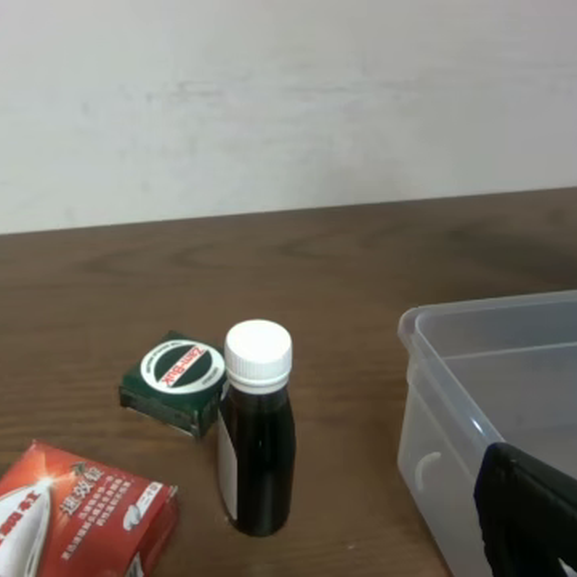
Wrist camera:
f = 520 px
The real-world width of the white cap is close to 1 inch.
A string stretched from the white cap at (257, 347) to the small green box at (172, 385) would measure 5 inches.
